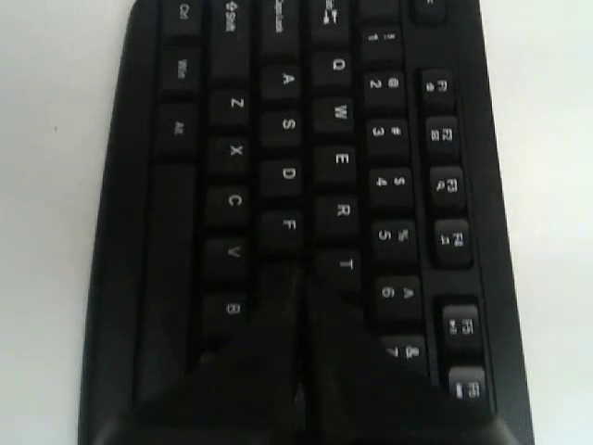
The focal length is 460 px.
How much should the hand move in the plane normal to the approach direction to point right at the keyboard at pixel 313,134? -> 5 mm right, 40 mm up
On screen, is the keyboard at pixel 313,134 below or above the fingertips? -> above
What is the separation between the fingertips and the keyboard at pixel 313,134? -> 71 mm
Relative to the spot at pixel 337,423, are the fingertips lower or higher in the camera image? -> higher
